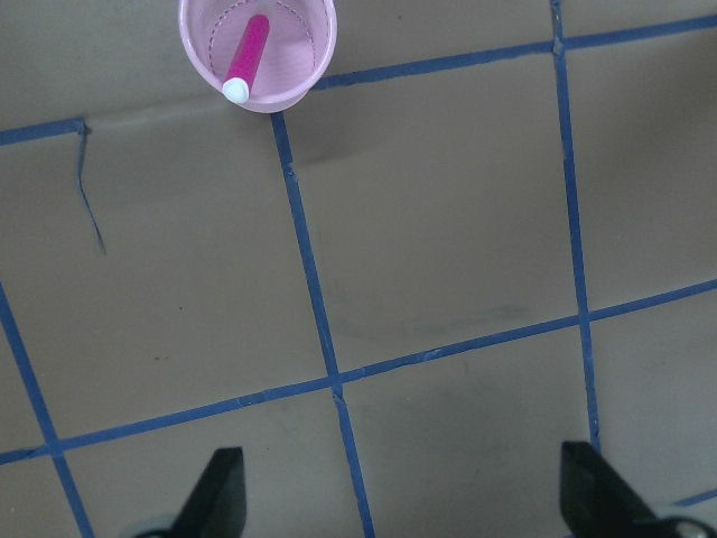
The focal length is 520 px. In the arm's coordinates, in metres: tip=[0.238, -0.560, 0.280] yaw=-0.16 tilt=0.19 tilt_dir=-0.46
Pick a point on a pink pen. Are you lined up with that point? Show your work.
Pink pen: pixel (240, 77)
Where the gripper would land: (314, 283)
Error right in the image ≈ -0.048 m
Error up in the image ≈ 0.142 m
Image right, in the arm's axes = (cos(yaw), sin(yaw)) = (cos(-0.16), sin(-0.16)) = (0.987, -0.159)
Image up, in the arm's axes = (-sin(yaw), cos(yaw)) = (0.159, 0.987)
Move = error right * image right + error up * image up = -0.048 * (0.987, -0.159) + 0.142 * (0.159, 0.987) = (-0.025, 0.148) m
Goal = tip + move = (0.238, -0.560) + (-0.025, 0.148) = (0.213, -0.412) m
Distance to move = sqrt((-0.025)^2 + 0.148^2) = 0.150 m
Lined up (within 0.02 m)? 0.150 >= 0.02, so no
